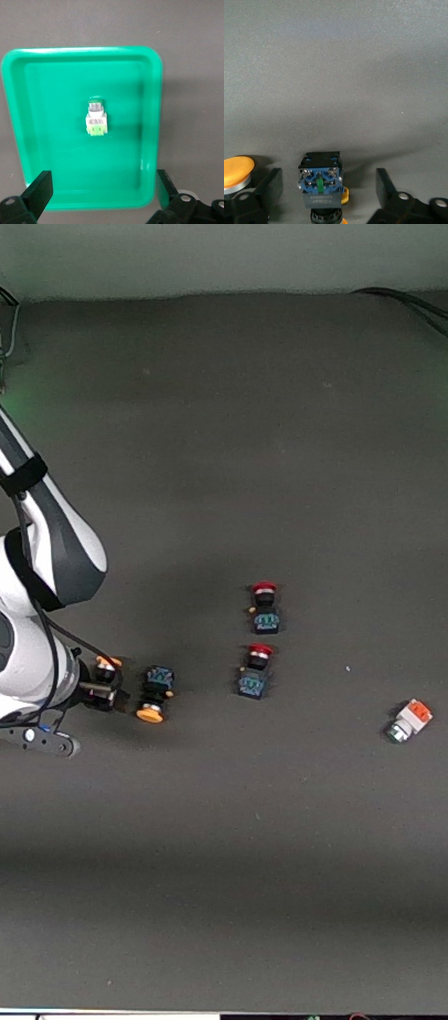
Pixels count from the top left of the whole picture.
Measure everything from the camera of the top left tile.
Euclidean the white-bodied green button seen at x=95, y=119–the glossy green tray seen at x=14, y=120 = 14.6 centimeters
the glossy green tray seen at x=14, y=120 - width = 26.6 centimeters
camera range to the glossy green tray seen at x=14, y=120 = 32.3 centimeters
